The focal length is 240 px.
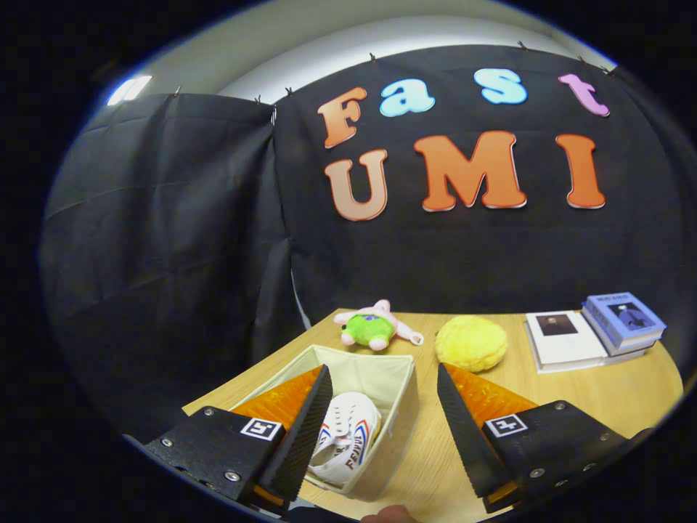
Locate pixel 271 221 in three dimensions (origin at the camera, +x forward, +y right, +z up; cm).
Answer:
(117.2, -40.2, 23.3)

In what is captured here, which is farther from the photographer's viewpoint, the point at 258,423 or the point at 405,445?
the point at 405,445

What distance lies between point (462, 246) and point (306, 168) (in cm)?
85.5

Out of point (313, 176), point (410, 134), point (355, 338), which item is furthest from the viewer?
point (313, 176)

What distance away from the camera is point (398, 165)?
85.7cm

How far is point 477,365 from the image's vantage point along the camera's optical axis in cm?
39.0

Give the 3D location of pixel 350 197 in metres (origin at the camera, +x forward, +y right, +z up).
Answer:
(1.016, 0.002, 0.320)

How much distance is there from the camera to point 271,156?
1208 millimetres

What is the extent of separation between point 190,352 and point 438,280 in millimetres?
1106

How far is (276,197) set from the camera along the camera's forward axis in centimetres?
119.9

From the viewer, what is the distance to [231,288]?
1.011m

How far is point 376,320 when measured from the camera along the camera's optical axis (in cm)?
63.2

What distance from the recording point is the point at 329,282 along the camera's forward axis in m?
1.182

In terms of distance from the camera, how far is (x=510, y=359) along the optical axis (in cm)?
42.2

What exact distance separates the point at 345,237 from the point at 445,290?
0.510m

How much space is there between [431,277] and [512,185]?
50.6 cm

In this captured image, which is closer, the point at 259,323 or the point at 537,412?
the point at 537,412

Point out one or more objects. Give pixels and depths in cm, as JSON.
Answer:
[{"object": "light wooden worktop", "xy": [566, 392], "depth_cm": 23.9}, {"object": "round yellow fuzzy plush ball", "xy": [470, 343], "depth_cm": 41.2}]
